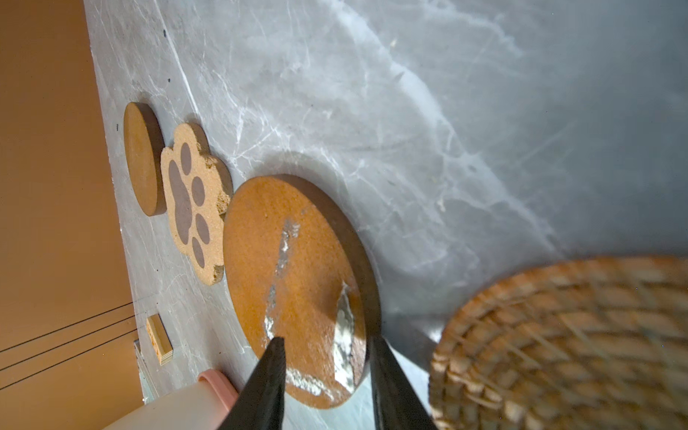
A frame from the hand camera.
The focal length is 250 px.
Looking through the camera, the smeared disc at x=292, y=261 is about 0.113 meters away.
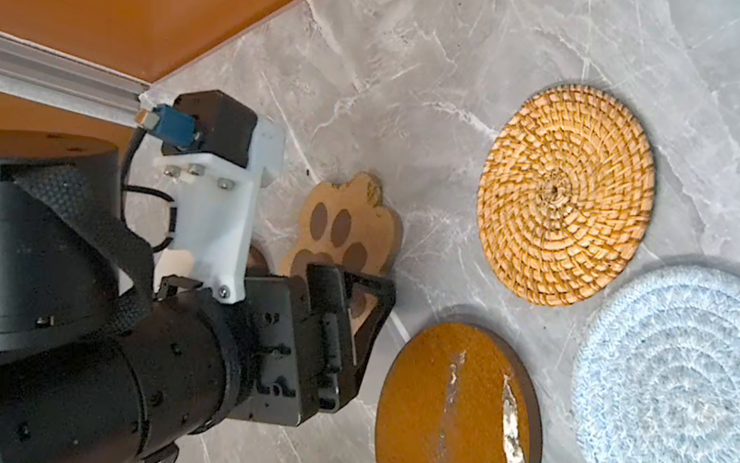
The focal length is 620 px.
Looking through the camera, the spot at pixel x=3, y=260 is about 0.224 meters away.
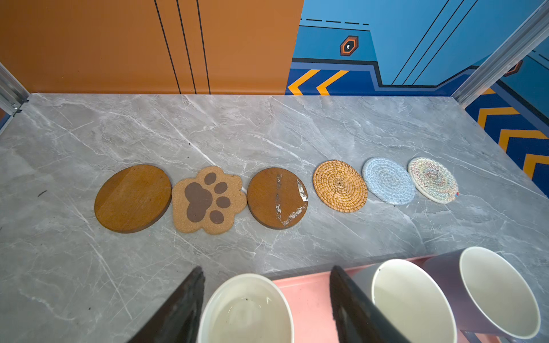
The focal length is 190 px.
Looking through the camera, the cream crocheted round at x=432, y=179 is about 0.409 meters away.
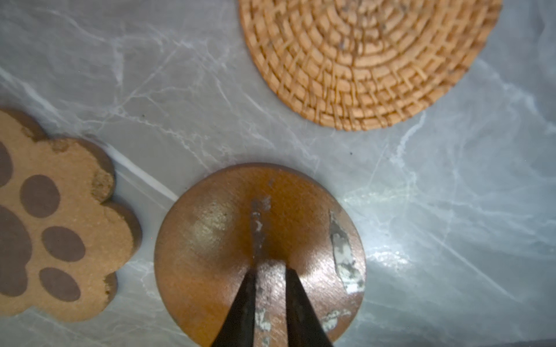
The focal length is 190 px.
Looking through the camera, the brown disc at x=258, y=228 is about 0.095 meters away.
